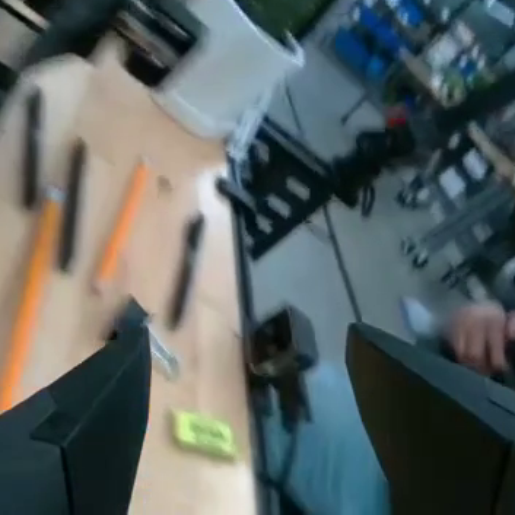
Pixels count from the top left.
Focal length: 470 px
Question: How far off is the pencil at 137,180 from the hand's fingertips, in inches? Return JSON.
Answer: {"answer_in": 12.6}

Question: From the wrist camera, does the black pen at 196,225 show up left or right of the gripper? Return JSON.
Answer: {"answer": "left"}

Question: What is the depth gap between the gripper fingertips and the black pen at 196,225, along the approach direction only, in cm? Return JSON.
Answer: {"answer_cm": 31.2}

